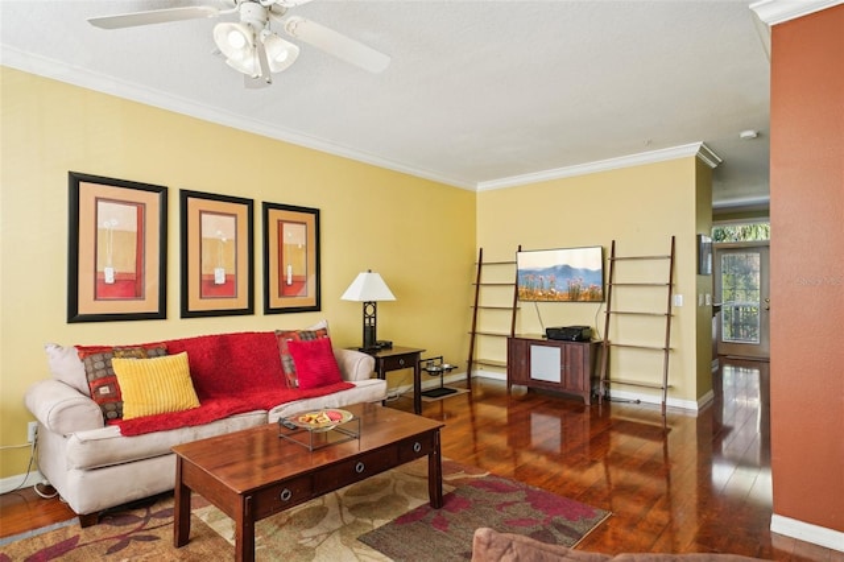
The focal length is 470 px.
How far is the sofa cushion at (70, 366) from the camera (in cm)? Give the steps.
Edges: (45, 345), (88, 395)
Actual size ~ 39.8 cm
Size in pixels = sqrt((88 - 45)**2 + (395 - 345)**2) = 66 px
Depth = focal length * actual size / size in pixels = 470 * 39.8 / 66 = 283.4 cm
